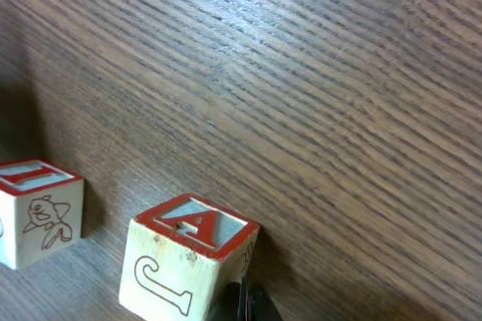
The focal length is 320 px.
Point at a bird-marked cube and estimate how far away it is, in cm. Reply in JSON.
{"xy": [22, 194], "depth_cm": 11.1}
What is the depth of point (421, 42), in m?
0.081
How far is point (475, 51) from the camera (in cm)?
7.7
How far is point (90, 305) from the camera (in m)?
0.153
